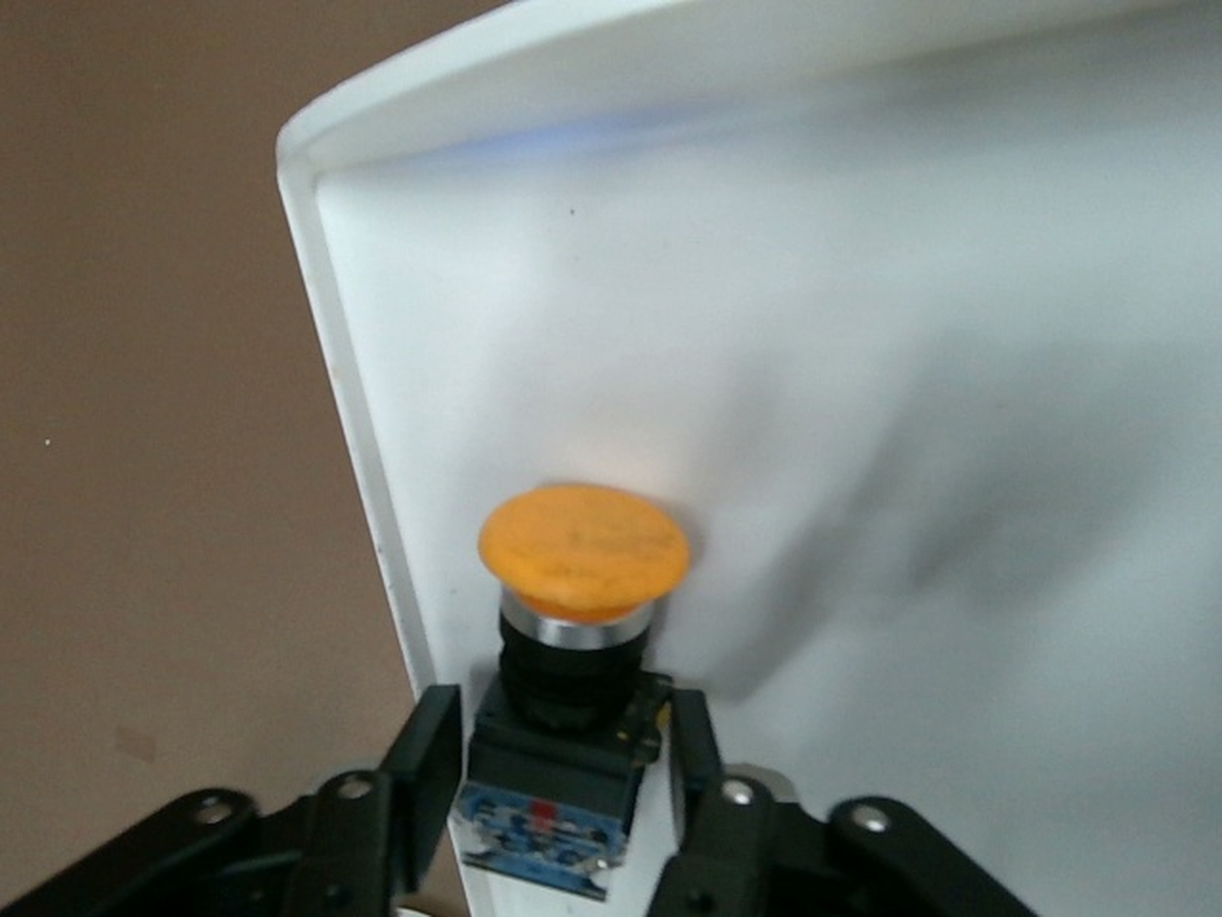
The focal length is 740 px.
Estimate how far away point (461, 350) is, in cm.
15.3
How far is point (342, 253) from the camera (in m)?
0.153
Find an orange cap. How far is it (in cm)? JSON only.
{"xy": [587, 553], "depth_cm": 13.3}
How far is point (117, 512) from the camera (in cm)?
44.1
